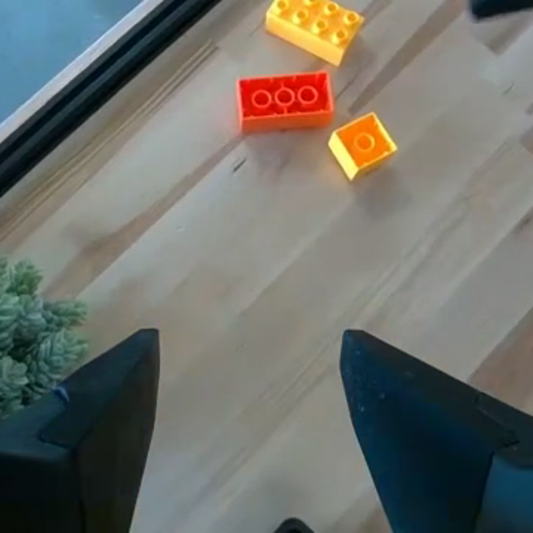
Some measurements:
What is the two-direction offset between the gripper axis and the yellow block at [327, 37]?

Right 7.0 centimetres / up 9.6 centimetres

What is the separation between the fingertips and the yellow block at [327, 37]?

31.0 centimetres

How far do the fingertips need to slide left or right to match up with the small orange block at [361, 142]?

Right 9.0 centimetres

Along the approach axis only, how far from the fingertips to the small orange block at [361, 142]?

24.2 centimetres

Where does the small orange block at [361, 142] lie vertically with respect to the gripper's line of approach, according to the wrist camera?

Up 2.6 centimetres

